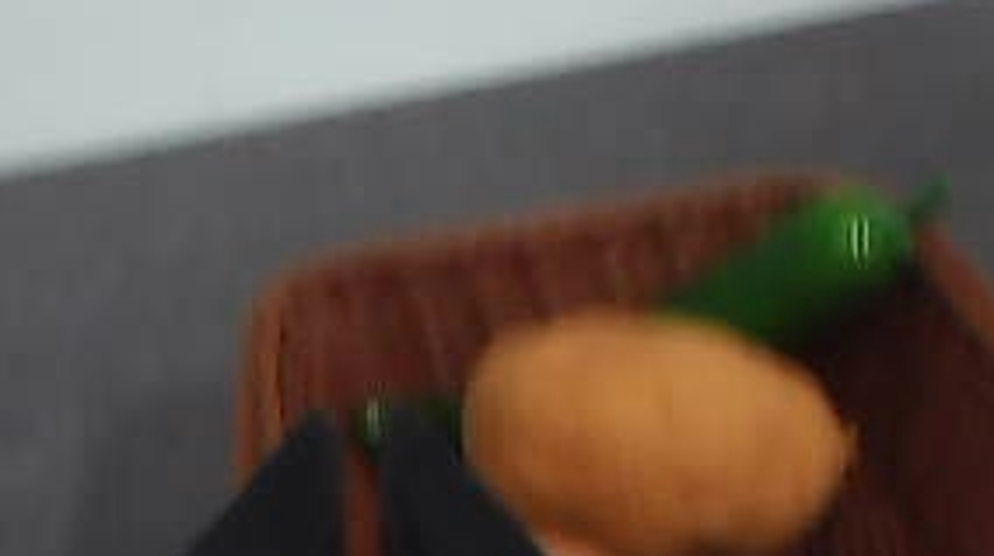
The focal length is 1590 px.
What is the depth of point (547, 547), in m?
0.366
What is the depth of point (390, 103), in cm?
77.9
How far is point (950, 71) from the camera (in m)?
0.702
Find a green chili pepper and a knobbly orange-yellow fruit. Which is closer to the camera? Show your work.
Green chili pepper: pixel (831, 250), depth: about 42.8 cm
Knobbly orange-yellow fruit: pixel (659, 438), depth: about 37.5 cm
Comparison: 37.5 < 42.8
Closer to the camera: knobbly orange-yellow fruit
